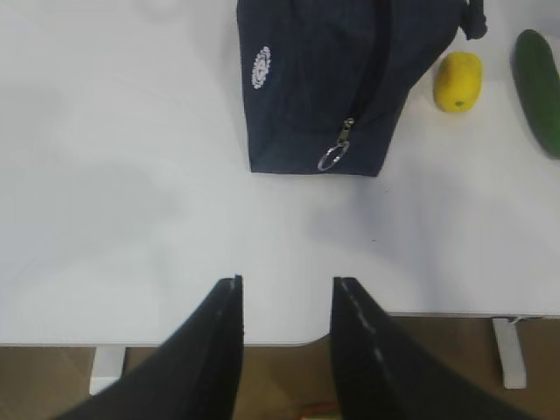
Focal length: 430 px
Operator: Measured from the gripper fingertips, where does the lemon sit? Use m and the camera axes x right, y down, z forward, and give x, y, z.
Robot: (0.185, -0.155, 0.334)
